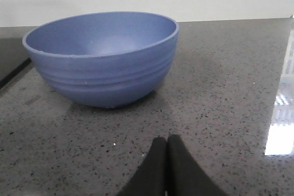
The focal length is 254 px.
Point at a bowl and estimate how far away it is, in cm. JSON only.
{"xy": [101, 57], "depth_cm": 19.2}
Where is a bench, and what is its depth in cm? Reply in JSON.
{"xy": [233, 97], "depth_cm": 27.3}
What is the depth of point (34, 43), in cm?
25.0
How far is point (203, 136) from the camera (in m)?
0.219
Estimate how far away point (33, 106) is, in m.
0.269
